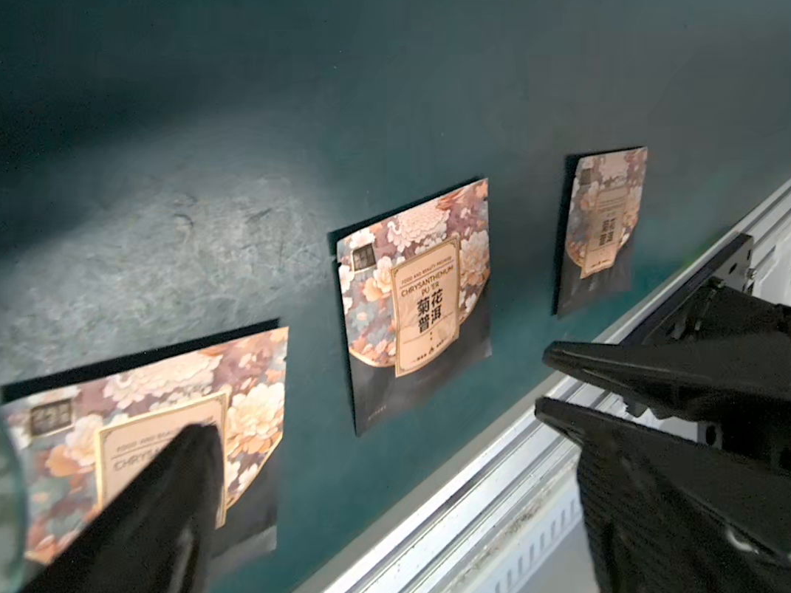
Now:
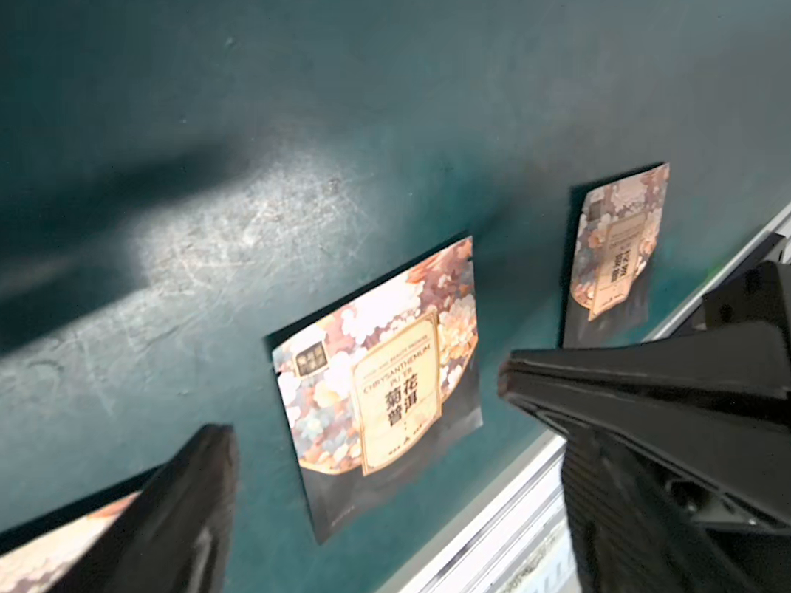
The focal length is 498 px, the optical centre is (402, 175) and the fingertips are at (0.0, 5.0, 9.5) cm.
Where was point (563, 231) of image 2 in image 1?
[559, 190]
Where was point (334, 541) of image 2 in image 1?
[369, 436]
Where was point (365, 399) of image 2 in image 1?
[401, 301]
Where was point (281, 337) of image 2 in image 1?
[342, 234]
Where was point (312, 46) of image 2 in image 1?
out of view
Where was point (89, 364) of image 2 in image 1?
[210, 225]
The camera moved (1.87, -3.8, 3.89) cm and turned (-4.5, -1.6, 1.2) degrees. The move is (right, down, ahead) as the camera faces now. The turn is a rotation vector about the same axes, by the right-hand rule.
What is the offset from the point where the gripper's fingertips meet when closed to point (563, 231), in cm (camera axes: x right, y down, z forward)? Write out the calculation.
In image 1: (559, 190)
Lens distortion: small
Corrected for the turn = (559, 190) rotated by (4.5, 1.6, -1.2) degrees = (574, 147)
Shift in y = 147 - 231 = -84 px
Pixels from centre = 147 - 175 = -28 px
Depth = (focal length × move down - pixels from centre × move ahead) / shift = (498 × (-3.8) - (-28) × 3.89) / (-84) = (-1892.4 - (-108.92)) / (-84) = -1783.48 / (-84) = 21.2 cm
Right of the camera ≈ 6.8 cm
Down from the camera ≈ 2.2 cm
From the fingertips = (right, down, depth) - fingertips = (6.8, 2.2, 21.2) - (0.0, 5.0, 9.5) = (6.8, -2.8, 11.7) cm
Would the fingertips close on that exact spot? no
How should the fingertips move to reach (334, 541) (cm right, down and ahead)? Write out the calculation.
In image 1: (369, 436)
Lens distortion: small
Corrected for the turn = (369, 436) rotated by (4.5, 1.6, -1.2) degrees = (389, 388)
Shift in y = 388 - 541 = -153 px
Pixels from centre = 388 - 175 = 213 px
Depth = (focal length × move down - pixels from centre × move ahead) / shift = (498 × (-3.8) - 213 × 3.89) / (-153) = (-1892.4 - 828.57) / (-153) = -2720.97 / (-153) = 17.8 cm
Right of the camera ≈ -2.4 cm
Down from the camera ≈ 12.3 cm
From the fingertips = (right, down, depth) - fingertips = (-2.4, 12.3, 17.8) - (0.0, 5.0, 9.5) = (-2.4, 7.3, 8.3) cm
Would the fingertips close on that exact spot? no
